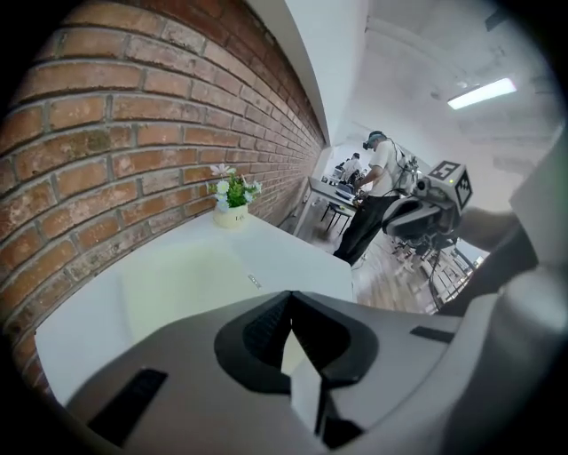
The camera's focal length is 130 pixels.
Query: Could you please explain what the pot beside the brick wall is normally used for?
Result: It is normally used to hold a plant or flowers for decoration.
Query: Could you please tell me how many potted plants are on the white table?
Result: One potted plant.
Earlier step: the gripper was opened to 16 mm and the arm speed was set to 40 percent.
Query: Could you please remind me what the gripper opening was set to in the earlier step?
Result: 16 mm.
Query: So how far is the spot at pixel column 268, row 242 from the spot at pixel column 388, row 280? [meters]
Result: 2.228 metres
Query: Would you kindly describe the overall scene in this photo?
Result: A wide-angle view shows a white table against a red brick wall, with a small pot of flowers and a pale yellow-green area on the tabletop. A dark gripper is visible at the bottom, and another robotic device with a black-and-white square marker is on the right. In the background, people are at work in a bright room with a white ceiling.
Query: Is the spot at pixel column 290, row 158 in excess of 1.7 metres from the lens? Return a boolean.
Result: false
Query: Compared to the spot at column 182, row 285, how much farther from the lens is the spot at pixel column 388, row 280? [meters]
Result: 1.482 metres
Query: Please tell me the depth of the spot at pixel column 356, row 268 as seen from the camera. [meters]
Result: 1.758 metres
